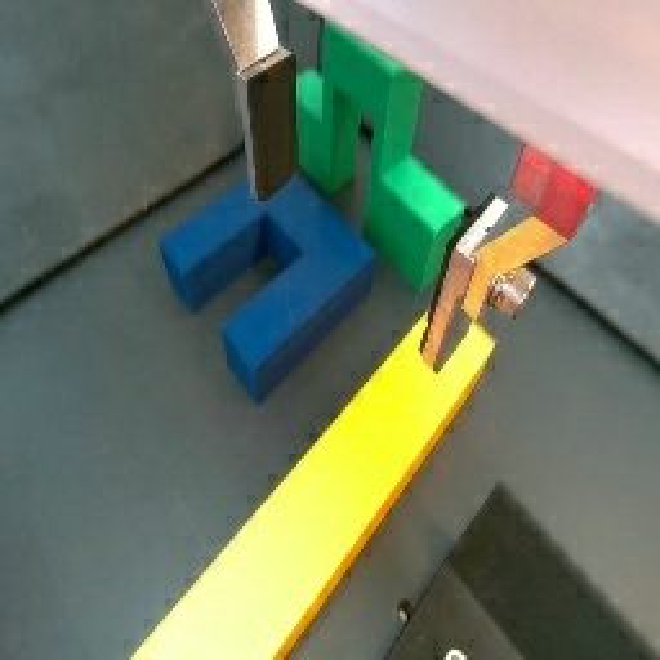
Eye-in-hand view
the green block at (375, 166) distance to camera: 26.9 cm
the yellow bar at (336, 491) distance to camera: 18.2 cm
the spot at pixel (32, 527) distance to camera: 20.5 cm
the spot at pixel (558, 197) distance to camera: 8.8 cm
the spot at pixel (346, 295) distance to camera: 25.7 cm
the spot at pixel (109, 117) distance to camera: 28.6 cm
